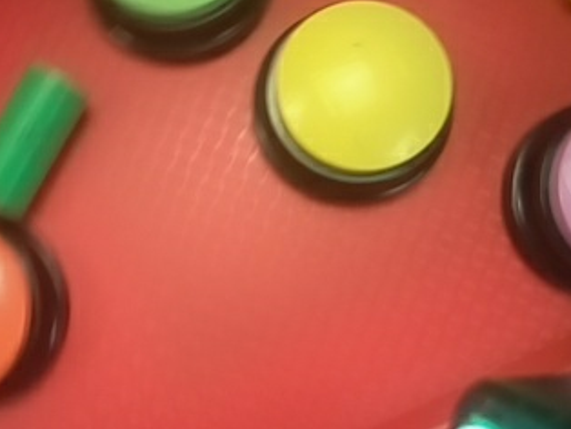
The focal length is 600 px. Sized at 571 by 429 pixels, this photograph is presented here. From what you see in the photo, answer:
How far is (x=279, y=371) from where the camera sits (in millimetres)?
262

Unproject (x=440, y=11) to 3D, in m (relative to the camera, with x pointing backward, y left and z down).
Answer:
(-0.292, -0.073, -0.095)

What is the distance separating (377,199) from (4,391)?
18.2 cm

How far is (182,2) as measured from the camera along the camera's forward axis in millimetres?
249

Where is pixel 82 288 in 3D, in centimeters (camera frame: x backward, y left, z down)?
(-26.0, 9.0, 3.2)

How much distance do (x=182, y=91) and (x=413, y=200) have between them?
116 millimetres

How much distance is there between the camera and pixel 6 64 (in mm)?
273

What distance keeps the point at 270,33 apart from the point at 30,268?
5.94 inches

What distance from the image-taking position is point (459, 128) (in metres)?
0.285

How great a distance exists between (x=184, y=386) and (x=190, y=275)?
0.049 m

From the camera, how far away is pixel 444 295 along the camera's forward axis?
0.895 ft

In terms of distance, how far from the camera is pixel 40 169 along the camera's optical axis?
252 mm

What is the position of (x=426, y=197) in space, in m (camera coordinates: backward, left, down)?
(-0.278, -0.064, -0.008)

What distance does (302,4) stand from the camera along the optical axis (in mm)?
287

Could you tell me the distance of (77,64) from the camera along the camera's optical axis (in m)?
0.276

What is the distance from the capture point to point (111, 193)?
0.878ft

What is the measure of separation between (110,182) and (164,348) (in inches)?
3.10

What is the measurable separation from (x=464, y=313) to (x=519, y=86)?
10.8cm
